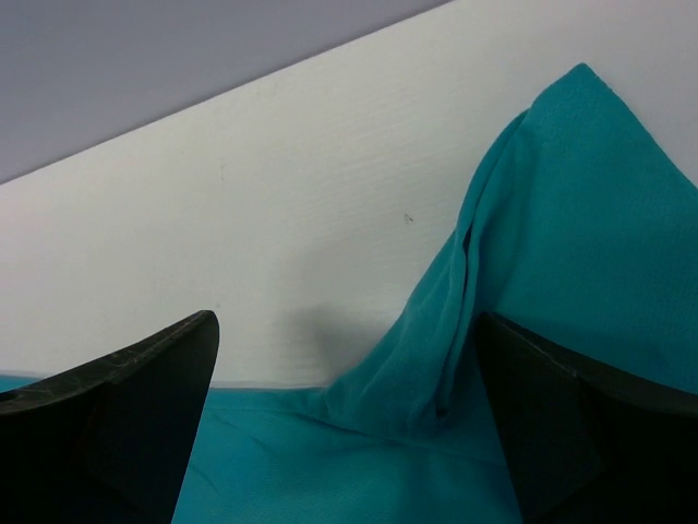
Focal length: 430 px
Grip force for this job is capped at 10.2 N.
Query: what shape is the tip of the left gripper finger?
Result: tapered with a rounded corner
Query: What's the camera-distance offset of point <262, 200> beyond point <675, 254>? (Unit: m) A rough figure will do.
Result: 0.07 m
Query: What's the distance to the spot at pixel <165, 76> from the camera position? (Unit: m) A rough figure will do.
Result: 0.21 m
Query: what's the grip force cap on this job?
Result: The grip force is capped at 10.2 N.
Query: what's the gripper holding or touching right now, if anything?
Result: teal fabric, at the right finger
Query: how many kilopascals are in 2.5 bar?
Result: 2.5 bar is 250 kPa.
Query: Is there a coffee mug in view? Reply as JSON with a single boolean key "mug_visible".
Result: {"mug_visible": false}
